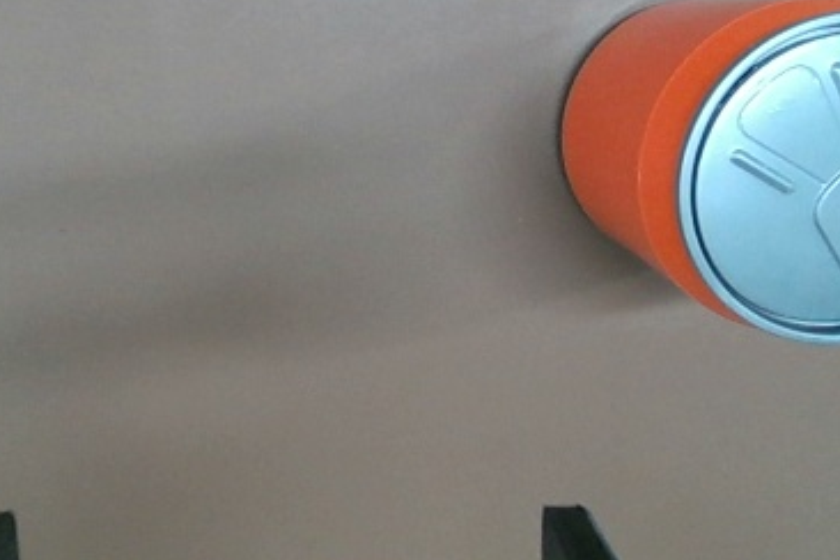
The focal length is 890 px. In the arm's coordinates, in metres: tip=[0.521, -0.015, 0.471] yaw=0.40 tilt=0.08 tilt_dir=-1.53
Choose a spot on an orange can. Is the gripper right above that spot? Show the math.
Orange can: at (783, 193)
Where the gripper would land: (337, 153)
Gap right in the picture ≈ 0.221 m
Gap up in the picture ≈ 0.005 m, after correcting for the viewing angle (in raw pixels, the point is below the landing spot)
Picture right, in the arm's axes = (cos(yaw), sin(yaw)) = (cos(0.40), sin(0.40)) = (0.921, 0.389)
Picture up, in the arm's axes = (-sin(yaw), cos(yaw)) = (-0.389, 0.921)
Move = gap right × picture right + gap up × picture up = 0.221 × (0.921, 0.389) + 0.005 × (-0.389, 0.921) = (0.202, 0.091) m
Target = tip + move = (0.521, -0.015) + (0.202, 0.091) = (0.723, 0.076) m
Distance to move = √(0.202² + 0.091²) = 0.222 m
Lined up (within 0.02 m)? 0.222 ≥ 0.02, so no
